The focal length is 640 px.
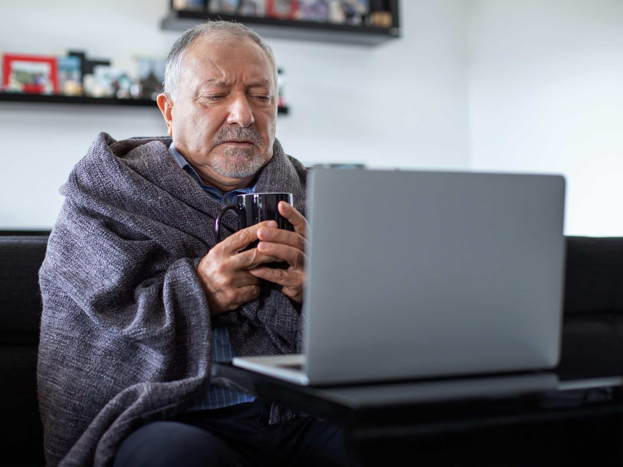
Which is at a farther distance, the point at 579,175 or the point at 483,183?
the point at 579,175

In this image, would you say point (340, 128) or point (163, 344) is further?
point (340, 128)

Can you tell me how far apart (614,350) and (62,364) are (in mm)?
1331

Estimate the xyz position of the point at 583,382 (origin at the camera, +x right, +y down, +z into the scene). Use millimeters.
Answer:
(325, 178, 768)

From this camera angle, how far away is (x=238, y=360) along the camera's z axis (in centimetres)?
85

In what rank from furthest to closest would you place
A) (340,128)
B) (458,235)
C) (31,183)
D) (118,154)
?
(340,128), (31,183), (118,154), (458,235)

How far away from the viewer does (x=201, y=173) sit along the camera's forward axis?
149cm

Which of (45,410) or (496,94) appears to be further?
(496,94)

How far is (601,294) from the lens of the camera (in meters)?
1.67

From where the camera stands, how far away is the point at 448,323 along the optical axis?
718mm

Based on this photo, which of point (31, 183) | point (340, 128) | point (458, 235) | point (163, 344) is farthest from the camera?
point (340, 128)

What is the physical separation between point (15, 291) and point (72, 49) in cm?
218

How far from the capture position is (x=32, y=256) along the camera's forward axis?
1.36 metres

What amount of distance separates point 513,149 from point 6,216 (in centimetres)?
279

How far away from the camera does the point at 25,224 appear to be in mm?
3100

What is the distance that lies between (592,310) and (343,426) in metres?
1.27

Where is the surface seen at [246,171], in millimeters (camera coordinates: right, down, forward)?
(-146, -140, 1432)

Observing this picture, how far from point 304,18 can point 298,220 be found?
8.91ft

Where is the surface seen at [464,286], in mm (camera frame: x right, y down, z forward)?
(173, 60, 723)

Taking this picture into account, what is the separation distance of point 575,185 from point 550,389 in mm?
2858

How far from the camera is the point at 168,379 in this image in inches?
42.1

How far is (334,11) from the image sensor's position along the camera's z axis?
12.1 feet

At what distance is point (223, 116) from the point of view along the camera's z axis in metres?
1.44
